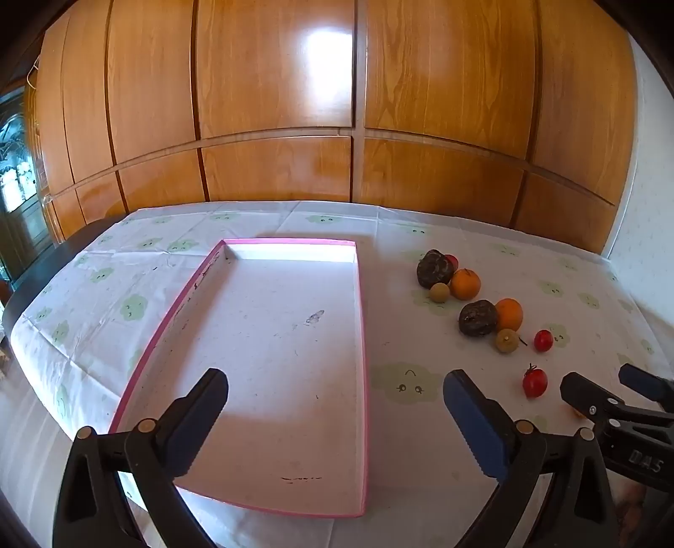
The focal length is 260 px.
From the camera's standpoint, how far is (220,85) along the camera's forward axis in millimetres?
398

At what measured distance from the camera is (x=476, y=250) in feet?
1.319

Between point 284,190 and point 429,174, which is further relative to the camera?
point 284,190

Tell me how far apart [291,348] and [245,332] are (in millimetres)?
51

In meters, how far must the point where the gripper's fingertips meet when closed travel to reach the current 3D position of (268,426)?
0.093

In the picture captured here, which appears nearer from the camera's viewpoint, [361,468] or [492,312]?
[361,468]

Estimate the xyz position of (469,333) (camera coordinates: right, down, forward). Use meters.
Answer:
(0.142, 0.042, 0.247)

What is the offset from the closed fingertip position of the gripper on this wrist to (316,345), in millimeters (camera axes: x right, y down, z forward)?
(-17, 13, 107)

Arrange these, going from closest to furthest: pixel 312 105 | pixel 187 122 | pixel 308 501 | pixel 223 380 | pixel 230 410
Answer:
pixel 223 380, pixel 308 501, pixel 230 410, pixel 312 105, pixel 187 122

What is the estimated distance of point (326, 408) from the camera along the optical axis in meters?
0.188

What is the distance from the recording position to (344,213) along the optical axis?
18.98 inches

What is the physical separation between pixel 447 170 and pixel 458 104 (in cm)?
15.1

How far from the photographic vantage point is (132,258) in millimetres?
373

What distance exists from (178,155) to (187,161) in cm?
3.4

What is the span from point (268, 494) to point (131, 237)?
1.928ft

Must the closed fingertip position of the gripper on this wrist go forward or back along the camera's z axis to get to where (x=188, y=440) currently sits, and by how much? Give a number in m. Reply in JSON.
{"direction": "back", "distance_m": 0.069}

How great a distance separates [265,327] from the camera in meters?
0.252

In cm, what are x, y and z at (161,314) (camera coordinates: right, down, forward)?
(-21.2, 2.6, 26.4)

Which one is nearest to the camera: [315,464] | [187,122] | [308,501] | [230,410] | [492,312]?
[308,501]

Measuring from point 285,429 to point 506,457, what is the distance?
159 mm

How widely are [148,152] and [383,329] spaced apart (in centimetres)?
76.6

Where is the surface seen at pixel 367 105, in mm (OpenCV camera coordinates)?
(63, -371, 410)

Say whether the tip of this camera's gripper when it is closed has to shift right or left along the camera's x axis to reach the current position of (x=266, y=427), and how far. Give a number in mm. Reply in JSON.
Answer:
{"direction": "left", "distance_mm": 51}

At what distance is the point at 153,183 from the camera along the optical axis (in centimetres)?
57.1

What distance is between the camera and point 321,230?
0.426 metres

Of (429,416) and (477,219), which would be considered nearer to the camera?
(429,416)

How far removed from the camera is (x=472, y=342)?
24.7cm
